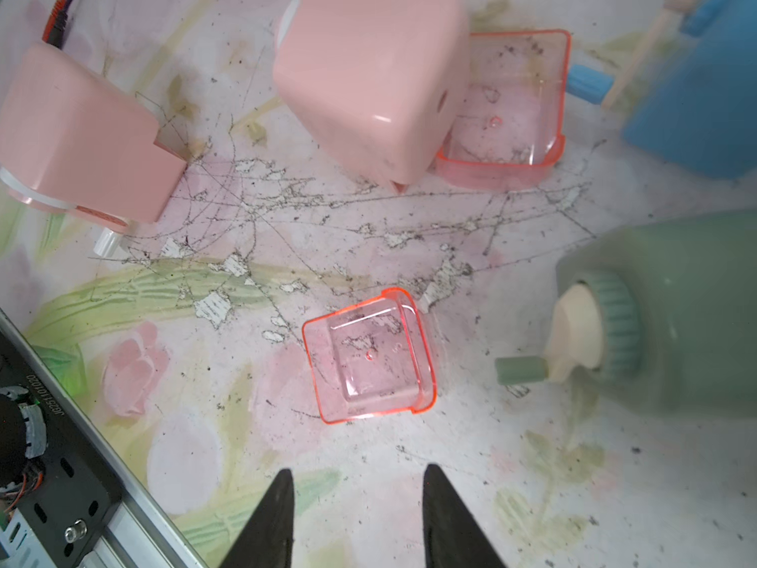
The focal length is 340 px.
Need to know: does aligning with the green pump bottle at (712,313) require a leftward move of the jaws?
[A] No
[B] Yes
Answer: A
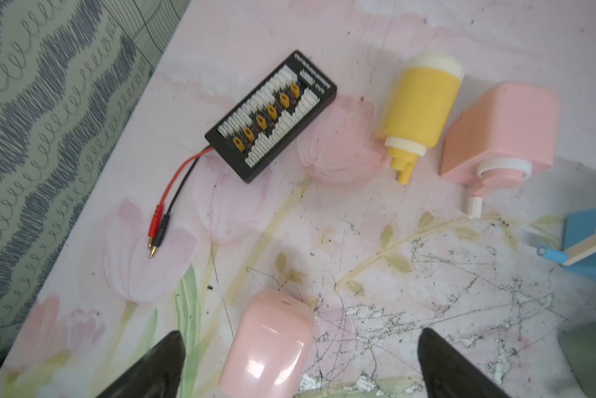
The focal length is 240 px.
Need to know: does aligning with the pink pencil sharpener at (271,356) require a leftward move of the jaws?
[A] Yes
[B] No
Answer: A
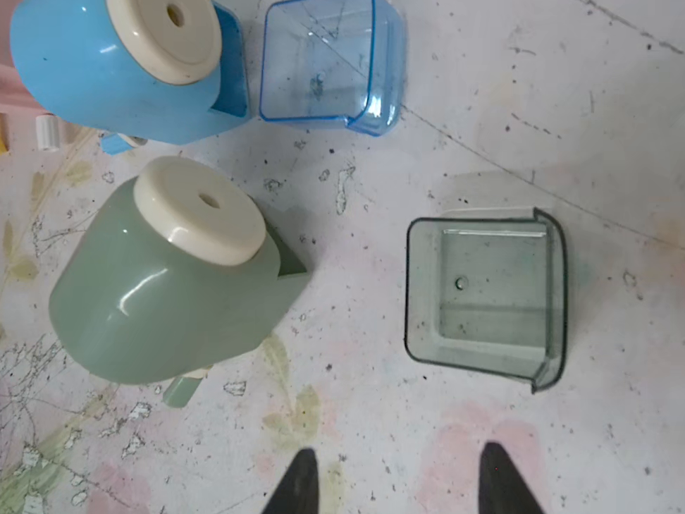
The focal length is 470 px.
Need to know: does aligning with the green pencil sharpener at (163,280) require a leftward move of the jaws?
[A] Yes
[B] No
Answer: A
